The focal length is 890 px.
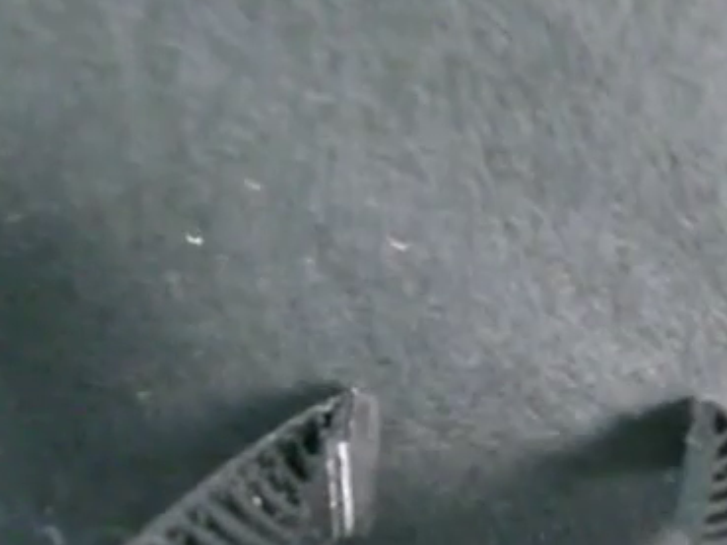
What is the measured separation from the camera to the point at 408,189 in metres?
0.12

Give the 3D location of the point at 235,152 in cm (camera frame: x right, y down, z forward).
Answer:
(-1.8, -1.7, 12.8)

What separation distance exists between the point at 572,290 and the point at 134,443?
0.07m

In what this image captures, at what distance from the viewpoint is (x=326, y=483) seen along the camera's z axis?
0.11m

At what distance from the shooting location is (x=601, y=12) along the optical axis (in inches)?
4.44

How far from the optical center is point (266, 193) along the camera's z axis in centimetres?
12.8

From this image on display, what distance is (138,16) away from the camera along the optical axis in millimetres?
129

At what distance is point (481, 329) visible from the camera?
0.406 feet

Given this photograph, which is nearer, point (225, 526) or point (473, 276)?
point (225, 526)

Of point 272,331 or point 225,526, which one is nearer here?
point 225,526

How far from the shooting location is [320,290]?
129mm

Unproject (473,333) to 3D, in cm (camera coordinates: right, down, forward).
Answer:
(1.6, 0.9, 12.4)

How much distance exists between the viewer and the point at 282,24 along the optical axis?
0.12 m

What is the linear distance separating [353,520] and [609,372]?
4.2 cm

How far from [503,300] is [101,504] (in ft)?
0.24

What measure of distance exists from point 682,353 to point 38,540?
0.10m

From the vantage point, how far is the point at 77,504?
145 mm

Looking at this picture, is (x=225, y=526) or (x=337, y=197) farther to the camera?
(x=337, y=197)

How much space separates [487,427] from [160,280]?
0.173 feet

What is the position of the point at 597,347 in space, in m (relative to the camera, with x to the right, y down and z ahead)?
(0.032, 0.010, 0.120)
